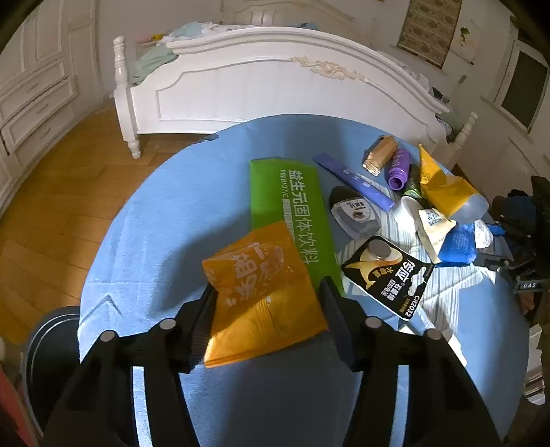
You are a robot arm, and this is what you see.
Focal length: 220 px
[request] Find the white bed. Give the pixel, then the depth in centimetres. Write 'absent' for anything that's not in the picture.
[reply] [262, 83], 78.9 centimeters
